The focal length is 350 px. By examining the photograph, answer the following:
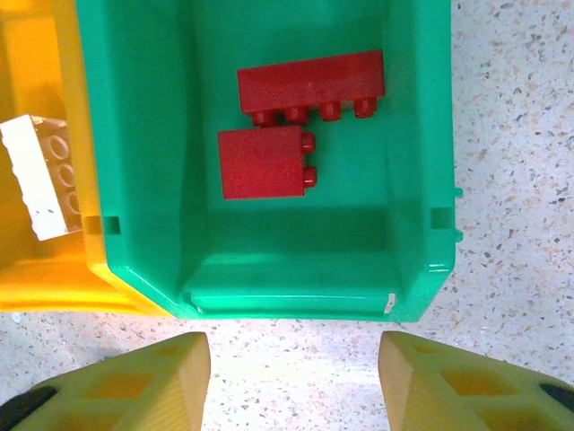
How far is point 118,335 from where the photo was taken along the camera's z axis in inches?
9.00

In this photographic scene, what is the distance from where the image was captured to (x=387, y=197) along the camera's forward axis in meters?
0.183

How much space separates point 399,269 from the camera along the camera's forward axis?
15.3cm

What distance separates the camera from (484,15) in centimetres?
16.7

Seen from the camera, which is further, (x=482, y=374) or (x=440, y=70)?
(x=440, y=70)

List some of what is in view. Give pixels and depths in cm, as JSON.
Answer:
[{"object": "green bin", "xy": [417, 135], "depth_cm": 10.9}]

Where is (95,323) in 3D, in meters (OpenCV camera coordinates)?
(-0.128, 0.069, 0.231)

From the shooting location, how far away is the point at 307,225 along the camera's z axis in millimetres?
192

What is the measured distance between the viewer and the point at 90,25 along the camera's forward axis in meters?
0.117

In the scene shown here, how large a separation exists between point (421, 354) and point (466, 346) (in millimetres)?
141

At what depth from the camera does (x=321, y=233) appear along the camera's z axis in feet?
0.628

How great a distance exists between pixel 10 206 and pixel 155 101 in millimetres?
134

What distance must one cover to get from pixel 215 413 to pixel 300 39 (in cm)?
22.8

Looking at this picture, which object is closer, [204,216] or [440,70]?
[440,70]

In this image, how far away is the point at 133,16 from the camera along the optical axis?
0.431ft

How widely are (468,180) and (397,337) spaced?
12.5 centimetres

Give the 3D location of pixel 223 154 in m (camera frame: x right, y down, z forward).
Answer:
(-0.030, -0.029, 0.161)

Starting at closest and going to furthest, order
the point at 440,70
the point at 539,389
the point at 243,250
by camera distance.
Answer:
the point at 539,389, the point at 440,70, the point at 243,250
